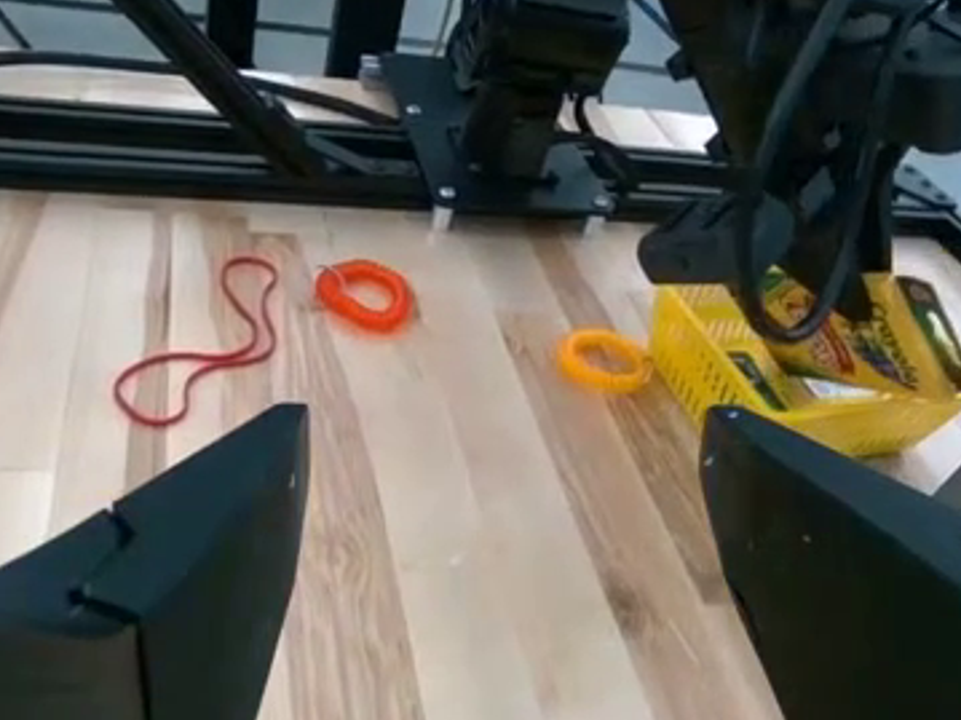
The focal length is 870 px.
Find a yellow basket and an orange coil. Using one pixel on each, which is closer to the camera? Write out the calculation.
Yellow basket: at (705, 341), depth ≈ 42.2 cm
Orange coil: at (360, 271), depth ≈ 49.2 cm
Compare the depths: 42.2 < 49.2
Answer: yellow basket
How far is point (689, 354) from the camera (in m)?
0.441
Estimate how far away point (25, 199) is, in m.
0.490
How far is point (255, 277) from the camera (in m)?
0.478
